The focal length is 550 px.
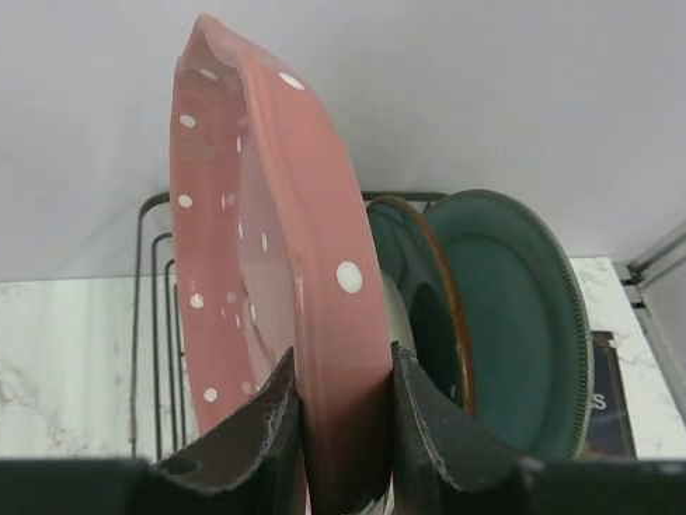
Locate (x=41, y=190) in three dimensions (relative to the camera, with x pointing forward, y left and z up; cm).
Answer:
(35.9, 19.4, 4.3)

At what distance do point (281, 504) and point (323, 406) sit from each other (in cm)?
3.1

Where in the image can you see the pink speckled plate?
(249,265)

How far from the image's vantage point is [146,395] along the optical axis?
1.377 ft

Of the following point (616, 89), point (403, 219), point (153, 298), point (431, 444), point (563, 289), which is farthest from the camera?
point (153, 298)

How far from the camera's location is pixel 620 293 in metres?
0.592

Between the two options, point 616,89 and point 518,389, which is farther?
point 616,89

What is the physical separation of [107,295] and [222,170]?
0.265m

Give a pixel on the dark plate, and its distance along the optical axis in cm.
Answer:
[428, 295], 28.7 cm

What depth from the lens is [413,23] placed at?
0.298m

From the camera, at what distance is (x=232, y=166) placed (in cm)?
23.7

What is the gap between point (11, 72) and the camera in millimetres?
280

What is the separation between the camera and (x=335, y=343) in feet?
0.381

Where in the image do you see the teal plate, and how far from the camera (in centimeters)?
(515, 323), 32.3 centimeters

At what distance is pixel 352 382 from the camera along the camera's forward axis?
0.117 meters

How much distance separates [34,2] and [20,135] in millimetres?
91

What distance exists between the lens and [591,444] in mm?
462

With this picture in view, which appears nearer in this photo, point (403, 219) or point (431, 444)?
point (431, 444)

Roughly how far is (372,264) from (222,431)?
0.051 metres

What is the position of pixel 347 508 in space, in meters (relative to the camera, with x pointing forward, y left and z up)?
(0.115, -0.001, -0.054)
